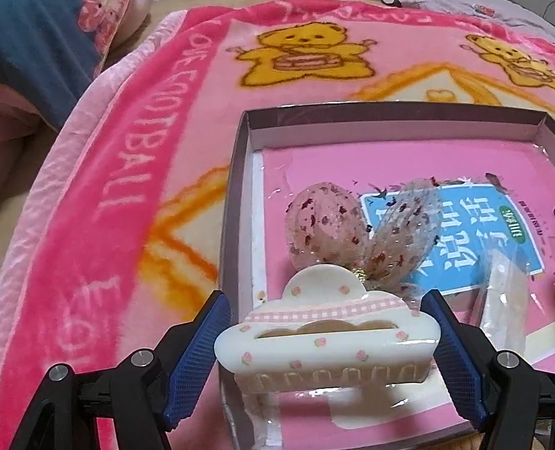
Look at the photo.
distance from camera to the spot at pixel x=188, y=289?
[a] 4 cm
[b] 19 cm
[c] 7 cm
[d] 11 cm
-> b
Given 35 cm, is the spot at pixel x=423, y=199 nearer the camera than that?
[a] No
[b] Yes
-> b
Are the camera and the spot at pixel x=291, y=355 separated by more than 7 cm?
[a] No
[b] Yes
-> b
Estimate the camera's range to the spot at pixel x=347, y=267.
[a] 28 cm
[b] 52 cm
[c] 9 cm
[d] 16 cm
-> d
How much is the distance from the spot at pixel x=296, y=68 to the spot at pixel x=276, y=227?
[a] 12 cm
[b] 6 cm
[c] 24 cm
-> c
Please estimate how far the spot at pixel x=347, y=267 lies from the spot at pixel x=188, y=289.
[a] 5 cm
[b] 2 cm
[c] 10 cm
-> c
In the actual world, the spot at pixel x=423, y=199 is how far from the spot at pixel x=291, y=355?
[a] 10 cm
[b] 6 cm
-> a
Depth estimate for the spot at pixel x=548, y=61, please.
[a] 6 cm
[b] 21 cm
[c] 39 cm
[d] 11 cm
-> c
